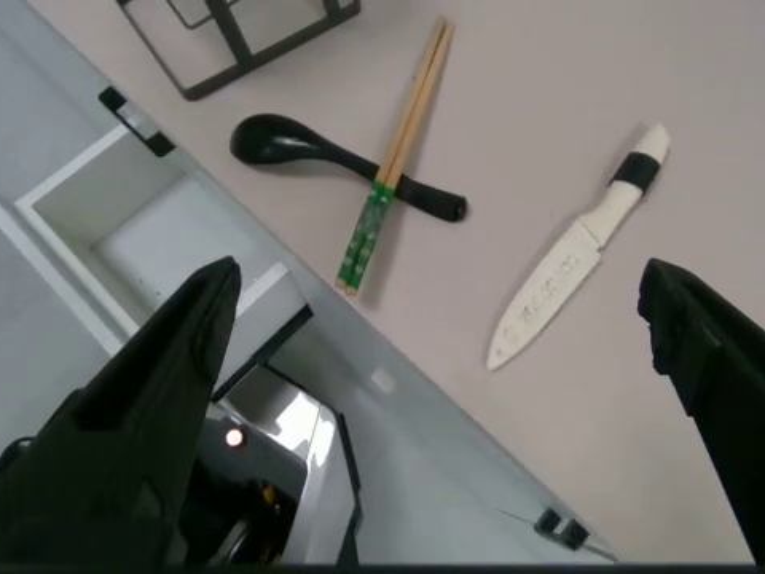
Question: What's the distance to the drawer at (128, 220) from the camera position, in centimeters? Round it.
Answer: 79 centimeters.

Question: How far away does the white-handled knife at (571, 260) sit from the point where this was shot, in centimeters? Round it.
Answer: 32 centimeters.

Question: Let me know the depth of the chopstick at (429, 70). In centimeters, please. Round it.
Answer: 36 centimeters.

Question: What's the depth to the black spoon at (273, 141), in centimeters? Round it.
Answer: 33 centimeters.

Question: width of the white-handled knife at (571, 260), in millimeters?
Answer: 26 millimeters.

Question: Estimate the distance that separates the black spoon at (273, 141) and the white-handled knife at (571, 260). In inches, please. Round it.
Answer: 8 inches.

